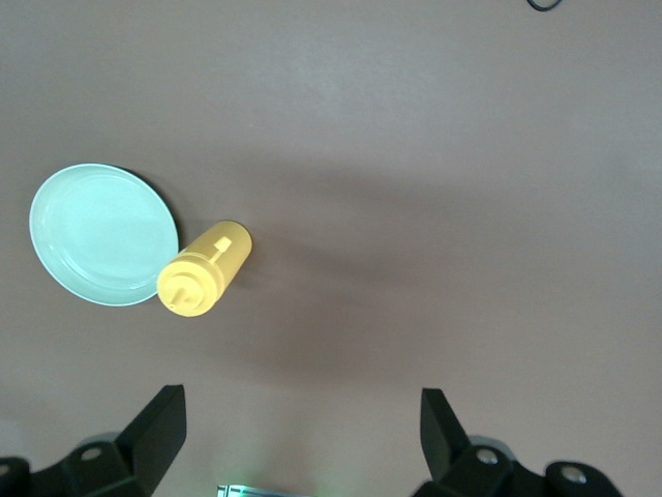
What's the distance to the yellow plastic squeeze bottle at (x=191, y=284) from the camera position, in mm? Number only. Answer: 391
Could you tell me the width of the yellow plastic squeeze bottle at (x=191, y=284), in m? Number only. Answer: 0.058
